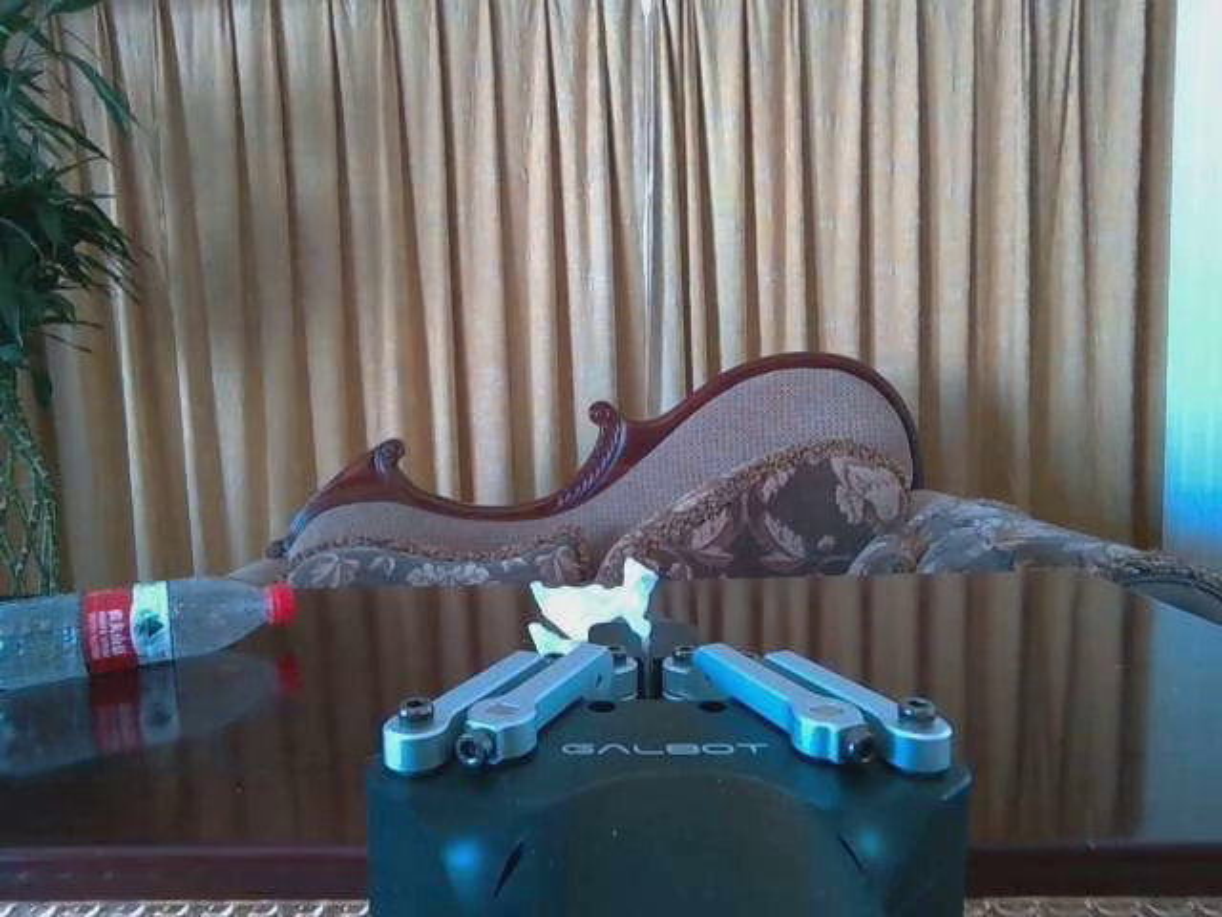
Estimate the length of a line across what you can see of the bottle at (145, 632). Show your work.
Actual size ~ 5.9 cm
Endpoints: (139, 586), (149, 664)
Size in pixels = sqrt((149 - 139)**2 + (664 - 586)**2) = 79 px
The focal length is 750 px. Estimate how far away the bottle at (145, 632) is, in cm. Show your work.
Distance from the camera = focal length * actual size / size in pixels = 750 * 5.9 / 79 = 56.0 cm
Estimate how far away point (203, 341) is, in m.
2.464
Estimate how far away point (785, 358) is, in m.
1.893
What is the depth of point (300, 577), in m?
1.666
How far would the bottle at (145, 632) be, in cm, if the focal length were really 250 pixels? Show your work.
Distance from the camera = focal length * actual size / size in pixels = 250 * 5.9 / 79 = 18.7 cm
